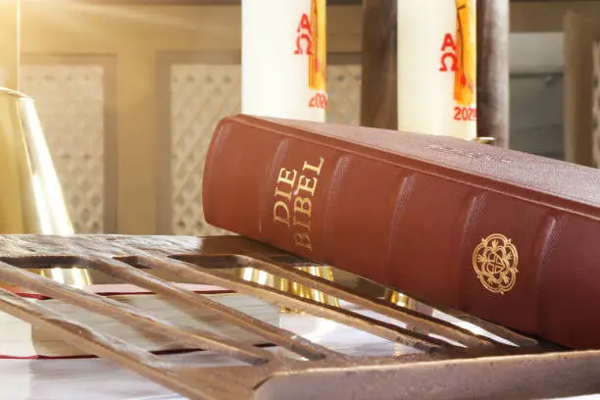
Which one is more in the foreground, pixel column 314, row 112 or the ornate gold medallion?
The ornate gold medallion
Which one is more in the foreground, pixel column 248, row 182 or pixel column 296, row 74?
Pixel column 248, row 182
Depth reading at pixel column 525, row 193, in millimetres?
About 762 mm
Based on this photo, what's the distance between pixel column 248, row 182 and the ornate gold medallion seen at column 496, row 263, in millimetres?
About 218 mm
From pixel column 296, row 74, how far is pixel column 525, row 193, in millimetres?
About 368 mm
